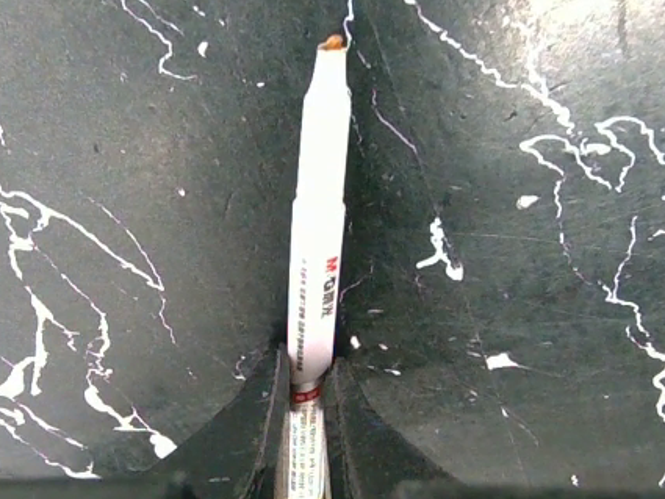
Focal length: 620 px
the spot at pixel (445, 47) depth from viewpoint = 10.4 centimeters
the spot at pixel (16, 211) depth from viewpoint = 13.0 centimeters
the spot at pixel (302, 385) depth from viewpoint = 13.3 centimeters
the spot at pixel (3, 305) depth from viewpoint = 14.5 centimeters
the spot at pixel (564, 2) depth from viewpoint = 9.9 centimeters
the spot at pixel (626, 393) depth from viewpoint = 14.6 centimeters
